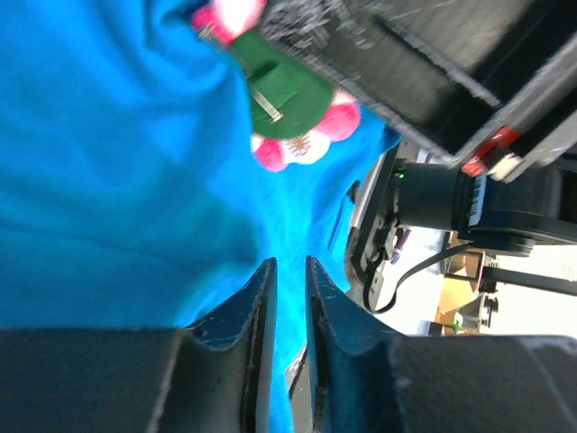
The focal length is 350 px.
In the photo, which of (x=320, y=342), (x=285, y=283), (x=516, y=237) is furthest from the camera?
(x=516, y=237)

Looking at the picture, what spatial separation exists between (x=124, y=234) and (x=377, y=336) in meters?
0.079

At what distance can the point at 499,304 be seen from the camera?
3.915 m

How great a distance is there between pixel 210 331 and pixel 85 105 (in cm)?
7.0

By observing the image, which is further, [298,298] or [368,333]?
[298,298]

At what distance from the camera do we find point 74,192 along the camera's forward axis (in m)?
0.093

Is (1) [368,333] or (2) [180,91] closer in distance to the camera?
(1) [368,333]

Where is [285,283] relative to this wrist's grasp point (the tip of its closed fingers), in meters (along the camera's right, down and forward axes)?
(-0.003, 0.018, 0.051)

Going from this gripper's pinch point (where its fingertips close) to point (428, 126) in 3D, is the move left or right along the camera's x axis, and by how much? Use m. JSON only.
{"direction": "right", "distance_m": 0.051}

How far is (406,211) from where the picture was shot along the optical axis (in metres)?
0.333

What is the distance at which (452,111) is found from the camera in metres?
0.124

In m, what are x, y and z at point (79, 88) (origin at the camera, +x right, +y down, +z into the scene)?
(-0.057, -0.034, 0.093)

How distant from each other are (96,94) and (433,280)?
2.312ft

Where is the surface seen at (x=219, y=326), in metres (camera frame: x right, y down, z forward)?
(-0.016, 0.024, 0.078)

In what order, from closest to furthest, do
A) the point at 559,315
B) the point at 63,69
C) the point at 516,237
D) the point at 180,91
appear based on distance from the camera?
the point at 63,69
the point at 180,91
the point at 516,237
the point at 559,315

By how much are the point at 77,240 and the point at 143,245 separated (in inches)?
0.78

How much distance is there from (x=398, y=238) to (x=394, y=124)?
1.025ft

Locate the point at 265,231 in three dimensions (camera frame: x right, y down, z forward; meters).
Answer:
(-0.012, 0.006, 0.156)

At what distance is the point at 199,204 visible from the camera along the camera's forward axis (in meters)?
0.122

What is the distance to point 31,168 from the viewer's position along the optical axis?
85mm

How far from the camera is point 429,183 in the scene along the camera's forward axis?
318mm

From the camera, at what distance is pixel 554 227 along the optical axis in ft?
0.857

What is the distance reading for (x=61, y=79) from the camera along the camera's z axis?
8.9 cm

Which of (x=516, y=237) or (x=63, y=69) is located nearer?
(x=63, y=69)

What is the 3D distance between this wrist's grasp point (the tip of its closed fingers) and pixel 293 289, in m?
0.063

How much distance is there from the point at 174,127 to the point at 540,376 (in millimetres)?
110

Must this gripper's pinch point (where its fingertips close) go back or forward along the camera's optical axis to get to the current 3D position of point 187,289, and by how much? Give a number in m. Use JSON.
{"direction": "back", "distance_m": 0.026}
